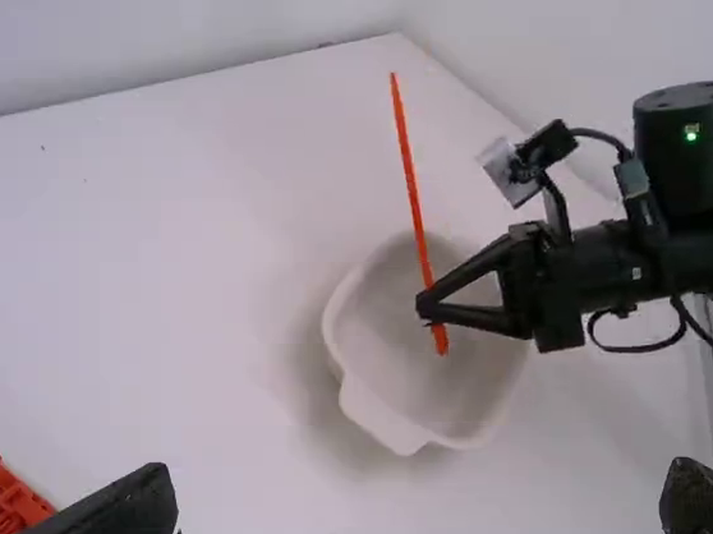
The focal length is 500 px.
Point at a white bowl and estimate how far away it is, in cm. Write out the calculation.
Pixel: (413, 397)
Edges: (339, 286), (491, 431)
Size in the image = √((491 − 339)² + (431 − 286)²) = 210 px
Physical size ≈ 14.1 cm
Distance from the camera = focal length × physical size / size in the image = 500 × 14.1 / 210 = 33.6 cm
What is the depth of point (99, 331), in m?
0.28
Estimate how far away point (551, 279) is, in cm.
30.2
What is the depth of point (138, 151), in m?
0.38
